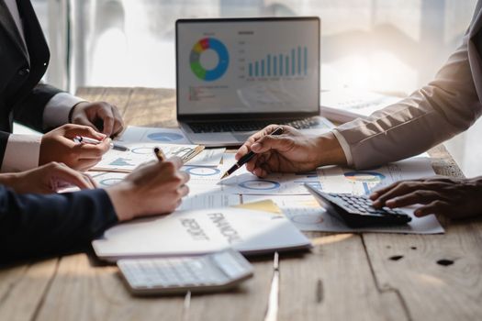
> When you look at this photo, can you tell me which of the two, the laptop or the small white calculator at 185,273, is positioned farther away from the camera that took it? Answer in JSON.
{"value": "laptop"}
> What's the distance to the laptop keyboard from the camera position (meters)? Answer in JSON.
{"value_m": 2.40}
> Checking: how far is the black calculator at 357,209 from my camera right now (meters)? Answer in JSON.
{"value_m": 1.83}
